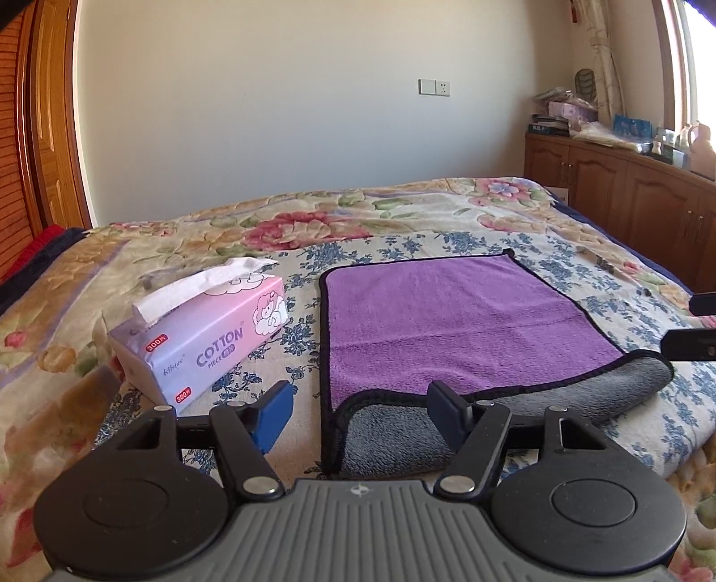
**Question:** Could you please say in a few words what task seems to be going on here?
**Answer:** Folding or unfolding a cloth, it seems.

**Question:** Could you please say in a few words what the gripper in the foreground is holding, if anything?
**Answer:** Nothing; its jaws look open and empty.

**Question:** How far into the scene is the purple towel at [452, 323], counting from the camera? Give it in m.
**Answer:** 0.32

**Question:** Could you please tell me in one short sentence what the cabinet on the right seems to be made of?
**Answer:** The cabinet seems to be made of brown wood.

